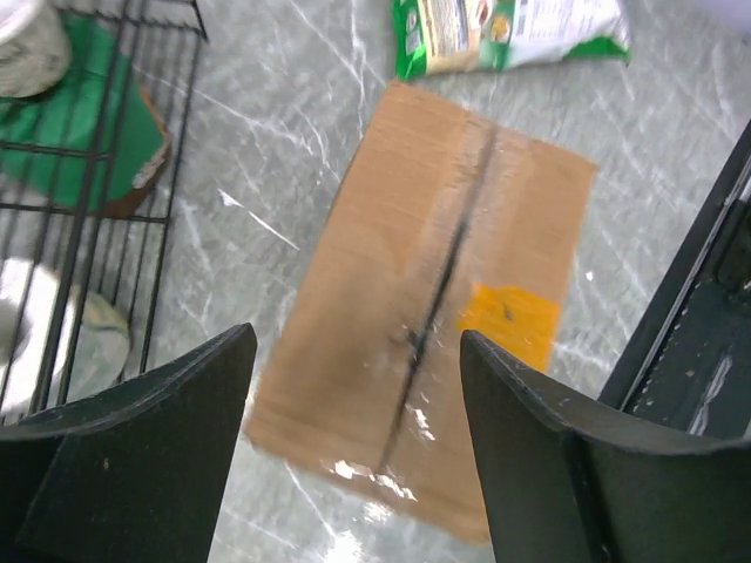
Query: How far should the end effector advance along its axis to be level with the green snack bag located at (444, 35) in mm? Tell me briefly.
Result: Around 413 millimetres to go.
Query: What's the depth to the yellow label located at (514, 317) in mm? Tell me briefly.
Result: It's 279 millimetres away.
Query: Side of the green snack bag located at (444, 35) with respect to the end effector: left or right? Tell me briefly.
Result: The green snack bag located at (444, 35)? right.
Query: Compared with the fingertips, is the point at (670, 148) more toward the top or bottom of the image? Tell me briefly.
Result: The point at (670, 148) is nearer the top of the image than the fingertips.
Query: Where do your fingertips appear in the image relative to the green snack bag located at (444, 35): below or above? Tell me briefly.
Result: In the image, the fingertips are below the green snack bag located at (444, 35).
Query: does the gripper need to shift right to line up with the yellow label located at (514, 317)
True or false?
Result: true
